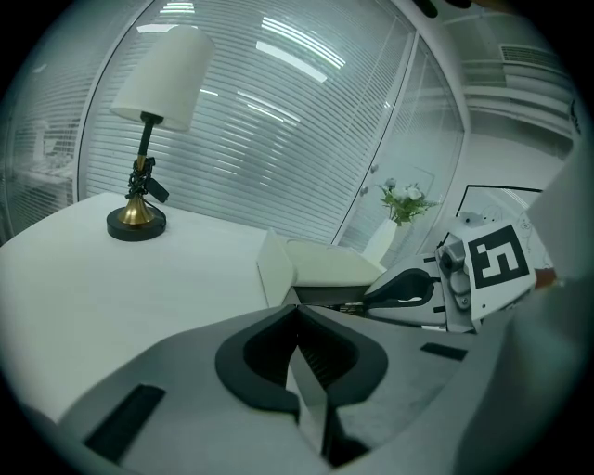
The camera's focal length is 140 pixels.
- Need to know how much deeper pixel x=365, y=182 is than pixel x=201, y=218. Use m. Tell me briefly.
- About 0.157 m.
- Do you think pixel x=244, y=125 or the container at x=277, y=271 is closer to the camera? Tell me briefly.
- The container at x=277, y=271 sits closer.
- farther from camera: pixel x=216, y=246 or pixel x=223, y=149? Tell me briefly.
- Pixel x=223, y=149 is further.
